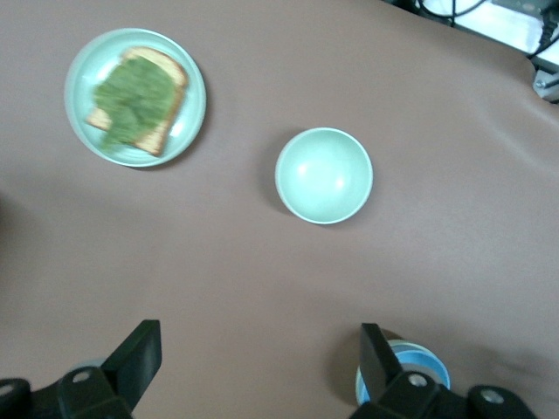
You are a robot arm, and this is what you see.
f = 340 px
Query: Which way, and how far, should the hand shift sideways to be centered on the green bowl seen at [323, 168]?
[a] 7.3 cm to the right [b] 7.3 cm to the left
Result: [a] 7.3 cm to the right
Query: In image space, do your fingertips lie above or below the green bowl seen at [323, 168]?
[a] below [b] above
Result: [a] below
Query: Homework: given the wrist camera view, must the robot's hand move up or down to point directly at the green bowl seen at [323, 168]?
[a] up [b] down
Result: [a] up
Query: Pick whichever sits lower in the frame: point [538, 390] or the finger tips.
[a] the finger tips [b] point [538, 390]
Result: [b] point [538, 390]
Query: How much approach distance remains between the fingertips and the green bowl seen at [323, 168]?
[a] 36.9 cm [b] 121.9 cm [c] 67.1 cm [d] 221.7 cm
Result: [a] 36.9 cm
